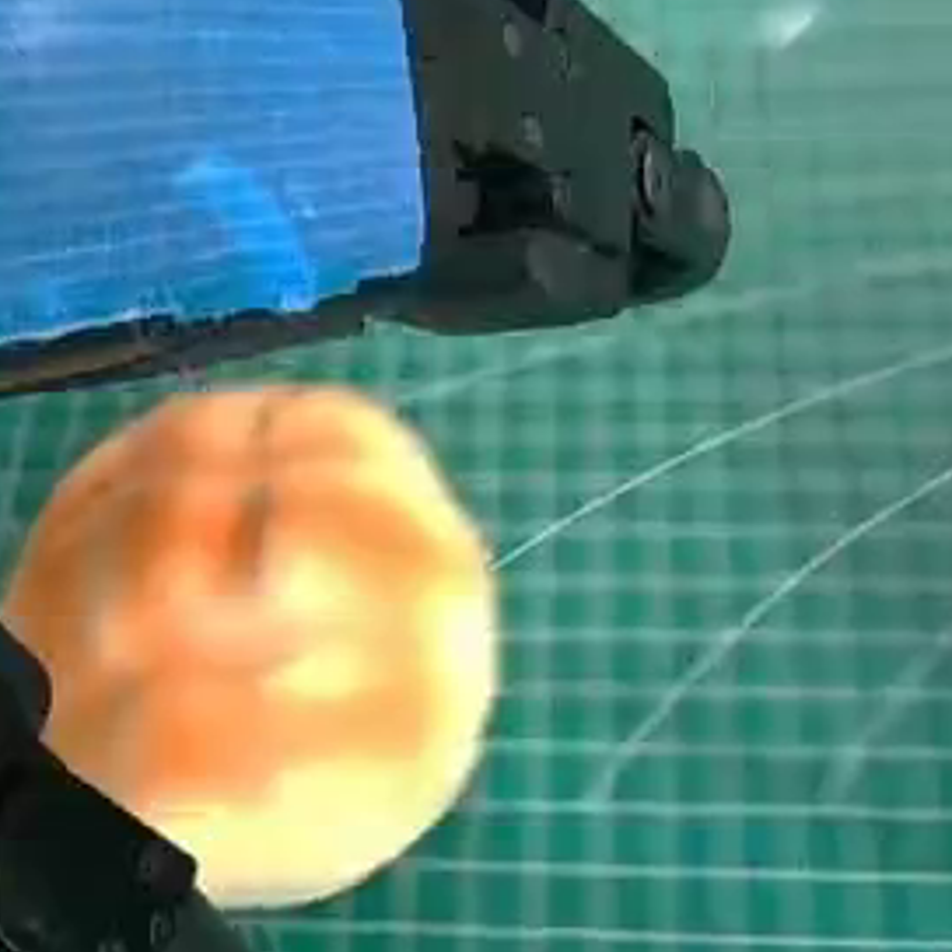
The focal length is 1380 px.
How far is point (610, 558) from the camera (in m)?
0.232
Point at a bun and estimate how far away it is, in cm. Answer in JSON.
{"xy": [250, 642], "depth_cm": 18.7}
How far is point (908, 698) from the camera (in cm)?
21.6
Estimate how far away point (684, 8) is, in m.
0.292
